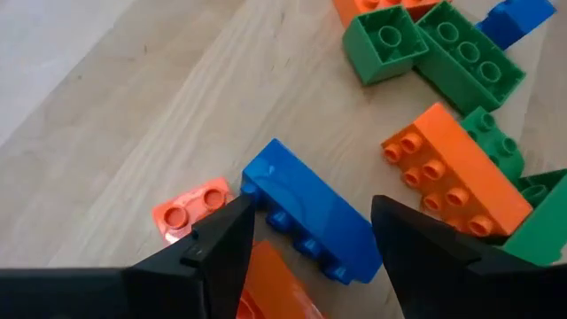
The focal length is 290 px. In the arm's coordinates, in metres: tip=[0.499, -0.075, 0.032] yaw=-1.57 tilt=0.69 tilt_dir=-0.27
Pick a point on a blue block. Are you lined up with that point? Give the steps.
Blue block: at (306, 217)
Going straight down, the gripper lands at: (312, 212)
Gap right in the image ~ -0.003 m
Gap up in the image ~ -0.002 m
Image right, in the arm's axes = (cos(yaw), sin(yaw)) = (cos(-1.57), sin(-1.57)) = (0.001, -1.000)
Image up, in the arm's axes = (-sin(yaw), cos(yaw)) = (1.000, 0.001)
Move = gap right * image right + gap up * image up = -0.003 * (0.001, -1.000) + (-0.002) * (1.000, 0.001) = (-0.002, 0.003) m
Goal = tip + move = (0.499, -0.075) + (-0.002, 0.003) = (0.497, -0.072) m
Length of the move = sqrt((-0.002)**2 + 0.003**2) = 0.004 m
Lined up (within 0.02 m)? 0.004 < 0.02, so yes
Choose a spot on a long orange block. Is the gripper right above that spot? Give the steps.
Long orange block: at (447, 173)
Going straight down, the gripper lands at: (312, 212)
Gap right in the image ~ 0.064 m
Gap up in the image ~ 0.019 m
Image right, in the arm's axes = (cos(yaw), sin(yaw)) = (cos(-1.57), sin(-1.57)) = (0.001, -1.000)
Image up, in the arm's axes = (-sin(yaw), cos(yaw)) = (1.000, 0.001)
Move = gap right * image right + gap up * image up = 0.064 * (0.001, -1.000) + 0.019 * (1.000, 0.001) = (0.019, -0.064) m
Goal = tip + move = (0.499, -0.075) + (0.019, -0.064) = (0.518, -0.139) m
Length of the move = sqrt(0.019**2 + (-0.064)**2) = 0.067 m
Lined up (within 0.02 m)? 0.067 >= 0.02, so no
